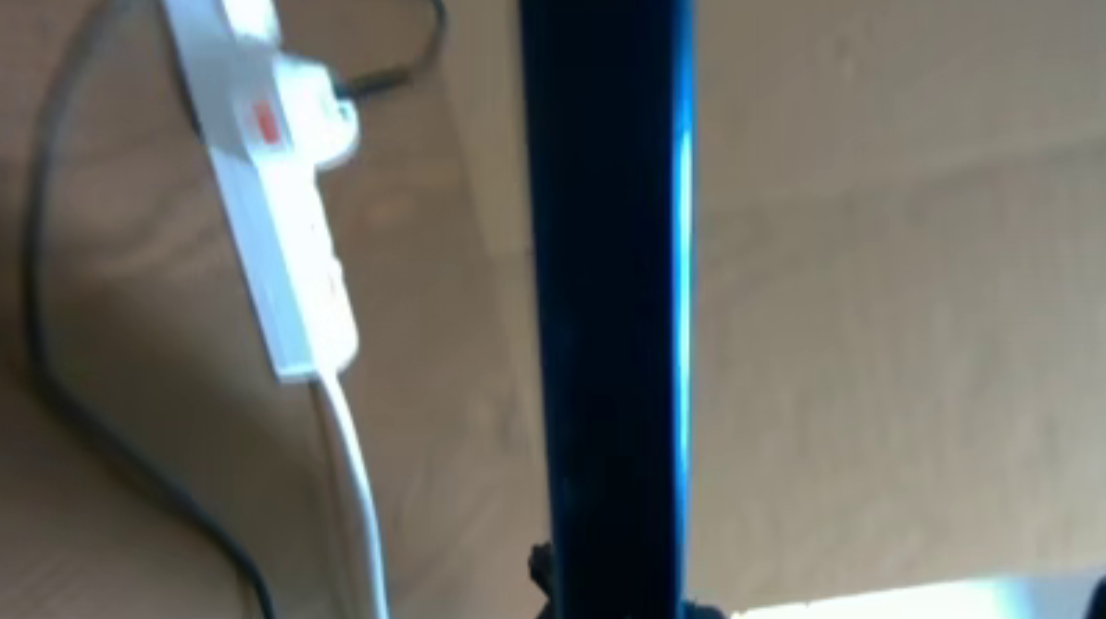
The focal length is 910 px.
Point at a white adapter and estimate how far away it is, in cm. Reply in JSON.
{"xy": [276, 115], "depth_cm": 40.8}
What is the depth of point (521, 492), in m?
0.862
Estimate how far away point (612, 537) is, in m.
0.066
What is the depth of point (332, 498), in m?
0.490
